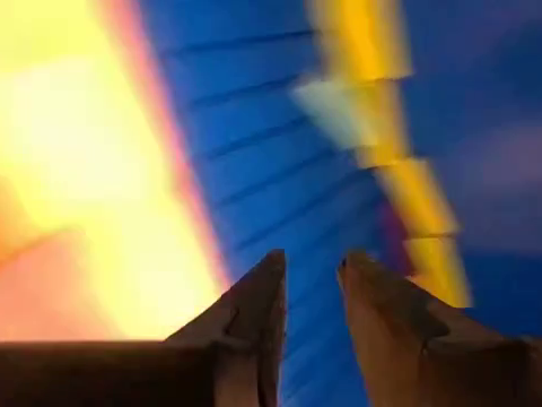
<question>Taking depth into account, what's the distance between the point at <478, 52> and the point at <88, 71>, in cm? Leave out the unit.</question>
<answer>26.3</answer>
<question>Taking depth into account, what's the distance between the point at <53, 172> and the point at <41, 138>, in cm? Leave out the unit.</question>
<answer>1.9</answer>
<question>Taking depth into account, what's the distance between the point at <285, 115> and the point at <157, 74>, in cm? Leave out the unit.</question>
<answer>10.1</answer>
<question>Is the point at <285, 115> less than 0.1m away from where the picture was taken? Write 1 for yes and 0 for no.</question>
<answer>0</answer>
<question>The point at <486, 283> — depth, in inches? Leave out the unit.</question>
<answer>12.8</answer>
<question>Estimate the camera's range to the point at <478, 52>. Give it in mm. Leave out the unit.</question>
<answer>258</answer>
